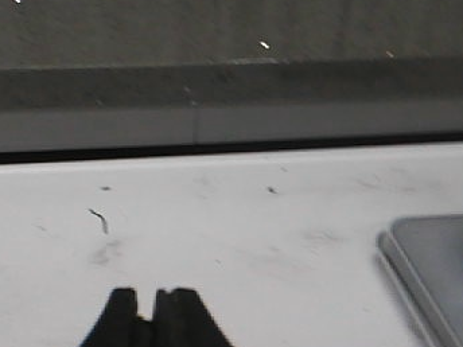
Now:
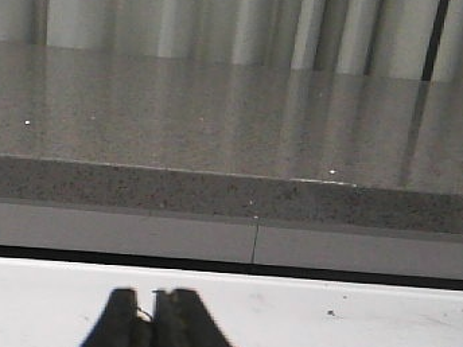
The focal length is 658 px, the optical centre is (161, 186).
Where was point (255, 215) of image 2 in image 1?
[192, 101]
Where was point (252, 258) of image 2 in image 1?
[194, 139]
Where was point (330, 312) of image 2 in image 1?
[270, 189]
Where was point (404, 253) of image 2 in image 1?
[339, 118]
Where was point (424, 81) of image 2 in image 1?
out of view
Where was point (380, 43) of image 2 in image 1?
out of view
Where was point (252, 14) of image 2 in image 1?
out of view
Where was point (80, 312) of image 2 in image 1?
[34, 222]
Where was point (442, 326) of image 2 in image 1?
[371, 189]
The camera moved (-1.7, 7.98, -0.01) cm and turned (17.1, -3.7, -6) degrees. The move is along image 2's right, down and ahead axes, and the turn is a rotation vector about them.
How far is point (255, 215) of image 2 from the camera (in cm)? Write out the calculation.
Match in image 1: (192, 101)
Lens distortion: small
Without the rotation = (192, 101) rotated by (-17.1, 3.7, 6) degrees = (234, 305)
Parallax in y = 305 - 215 = 90 px
Pixels from centre = 305 - 186 = 119 px
Depth = (focal length × move down - pixels from centre × move ahead) / parallax = (658 × 7.98 - 119 × (-0.01)) / 90 = (5250.84 - (-1.19)) / 90 = 5252.03 / 90 = 58.4 cm
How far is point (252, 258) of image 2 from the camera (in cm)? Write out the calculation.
Match in image 1: (194, 139)
Lens distortion: small
Without the rotation = (194, 139) rotated by (-17.1, 3.7, 6) degrees = (233, 344)
Parallax in y = 344 - 258 = 86 px
Pixels from centre = 344 - 186 = 158 px
Depth = (focal length × move down - pixels from centre × move ahead) / parallax = (658 × 7.98 - 158 × (-0.01)) / 86 = (5250.84 - (-1.58)) / 86 = 5252.42 / 86 = 61.1 cm
